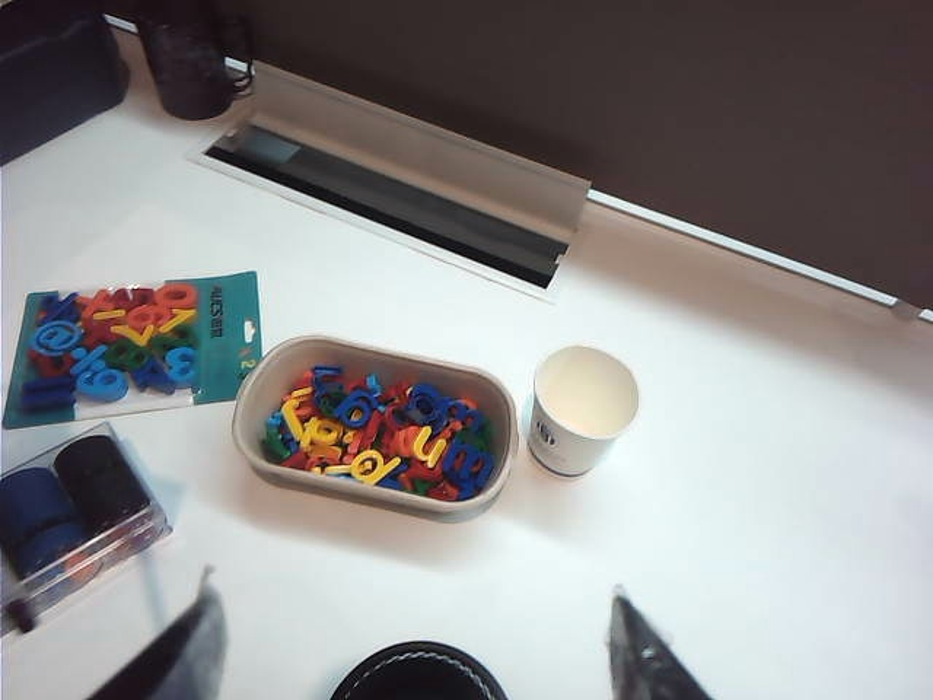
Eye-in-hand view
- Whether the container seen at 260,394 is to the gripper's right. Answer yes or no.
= no
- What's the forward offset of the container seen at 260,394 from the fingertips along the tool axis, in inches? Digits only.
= 12.4
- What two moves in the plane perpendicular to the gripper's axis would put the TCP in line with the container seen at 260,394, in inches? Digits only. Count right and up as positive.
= -5.9, -7.5
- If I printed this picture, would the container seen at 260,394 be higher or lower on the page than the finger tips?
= higher
